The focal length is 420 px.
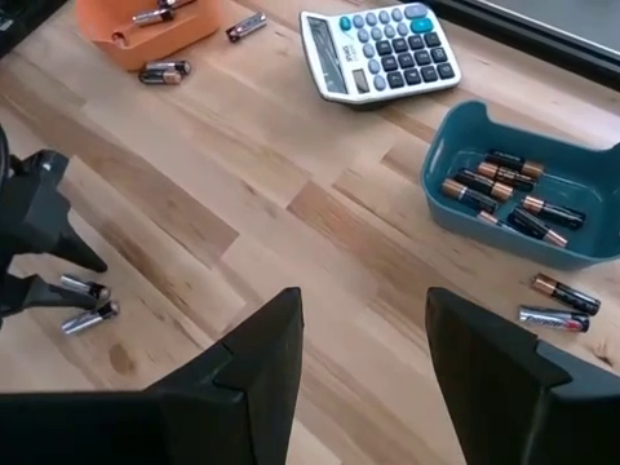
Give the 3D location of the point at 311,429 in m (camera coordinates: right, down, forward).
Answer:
(0.002, 0.154, 0.327)

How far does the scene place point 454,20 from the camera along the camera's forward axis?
0.444m

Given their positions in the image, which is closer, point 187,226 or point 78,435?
point 78,435

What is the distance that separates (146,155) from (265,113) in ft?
0.452

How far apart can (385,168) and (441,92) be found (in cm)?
10.2

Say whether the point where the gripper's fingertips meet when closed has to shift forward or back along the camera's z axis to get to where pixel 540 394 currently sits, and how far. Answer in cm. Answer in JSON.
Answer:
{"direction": "back", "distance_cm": 5.1}

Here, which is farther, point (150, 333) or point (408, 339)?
point (150, 333)

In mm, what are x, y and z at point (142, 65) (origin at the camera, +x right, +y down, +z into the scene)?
(-197, -197, 504)

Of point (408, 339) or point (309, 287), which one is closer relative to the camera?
point (408, 339)

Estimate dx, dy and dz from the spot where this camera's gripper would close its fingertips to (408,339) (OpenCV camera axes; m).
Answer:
(0.065, 0.068, 0.229)

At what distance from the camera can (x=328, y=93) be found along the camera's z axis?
1.282ft

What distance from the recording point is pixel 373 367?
33.5 centimetres

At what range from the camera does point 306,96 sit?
45.1cm

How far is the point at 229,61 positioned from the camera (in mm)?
493

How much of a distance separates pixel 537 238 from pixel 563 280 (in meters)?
0.039

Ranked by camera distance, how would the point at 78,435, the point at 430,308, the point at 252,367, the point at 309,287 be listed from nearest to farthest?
the point at 78,435
the point at 252,367
the point at 430,308
the point at 309,287

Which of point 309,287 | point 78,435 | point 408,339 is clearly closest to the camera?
point 78,435

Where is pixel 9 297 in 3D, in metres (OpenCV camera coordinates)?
(-0.228, 0.050, 0.327)

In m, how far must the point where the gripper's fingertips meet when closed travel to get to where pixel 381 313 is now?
0.250

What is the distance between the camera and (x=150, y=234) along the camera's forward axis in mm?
425

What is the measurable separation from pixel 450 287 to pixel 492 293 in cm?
3.4

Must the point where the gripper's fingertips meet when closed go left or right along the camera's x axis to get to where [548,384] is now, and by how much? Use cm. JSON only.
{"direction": "right", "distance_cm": 1.8}

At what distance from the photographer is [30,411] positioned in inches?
1.40

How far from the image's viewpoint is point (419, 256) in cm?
36.1

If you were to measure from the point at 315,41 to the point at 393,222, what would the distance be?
7.88 inches

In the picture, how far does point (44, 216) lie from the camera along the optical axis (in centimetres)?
32.5

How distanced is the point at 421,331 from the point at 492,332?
274 millimetres
